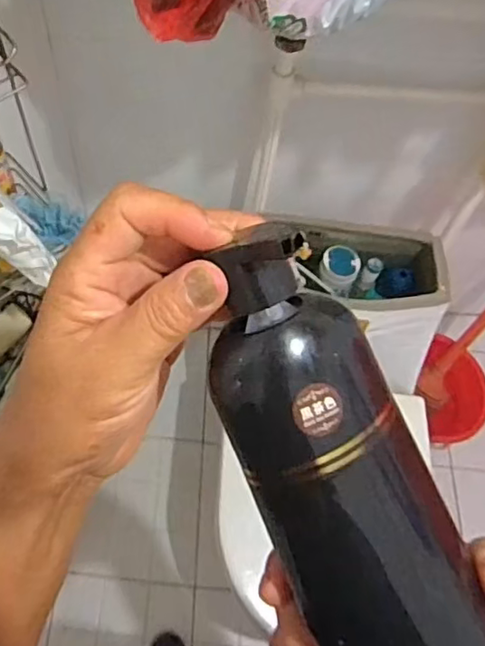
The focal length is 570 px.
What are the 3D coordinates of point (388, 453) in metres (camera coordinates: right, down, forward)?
(0.059, 0.051, 0.267)

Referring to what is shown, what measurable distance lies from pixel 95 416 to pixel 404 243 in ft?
3.268

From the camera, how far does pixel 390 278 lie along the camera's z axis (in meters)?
1.184

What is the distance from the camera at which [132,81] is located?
1199 millimetres

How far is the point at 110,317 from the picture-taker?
9.21 inches

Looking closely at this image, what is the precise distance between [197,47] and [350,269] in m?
0.553

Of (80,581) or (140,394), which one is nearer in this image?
(140,394)

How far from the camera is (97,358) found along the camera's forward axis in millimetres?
225

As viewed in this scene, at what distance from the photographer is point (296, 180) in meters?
1.172

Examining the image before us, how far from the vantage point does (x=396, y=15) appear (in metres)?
0.931

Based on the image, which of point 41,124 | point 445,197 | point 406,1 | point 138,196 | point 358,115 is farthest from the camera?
point 445,197

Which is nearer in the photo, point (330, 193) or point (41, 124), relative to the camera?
point (41, 124)

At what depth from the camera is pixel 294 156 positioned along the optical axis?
3.653 feet

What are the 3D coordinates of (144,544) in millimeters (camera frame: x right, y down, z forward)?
(-239, 493, 1414)

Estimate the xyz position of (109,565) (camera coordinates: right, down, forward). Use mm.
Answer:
(-314, 535, 1391)

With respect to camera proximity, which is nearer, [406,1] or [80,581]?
[406,1]

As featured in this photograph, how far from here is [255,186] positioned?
110.0 centimetres

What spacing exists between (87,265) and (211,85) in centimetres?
106.3

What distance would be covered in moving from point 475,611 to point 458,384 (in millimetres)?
1301

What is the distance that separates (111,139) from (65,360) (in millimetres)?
1189

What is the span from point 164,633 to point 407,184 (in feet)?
3.626

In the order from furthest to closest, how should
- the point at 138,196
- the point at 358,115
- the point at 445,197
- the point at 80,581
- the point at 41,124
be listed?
1. the point at 80,581
2. the point at 445,197
3. the point at 358,115
4. the point at 41,124
5. the point at 138,196

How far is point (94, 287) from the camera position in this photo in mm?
234
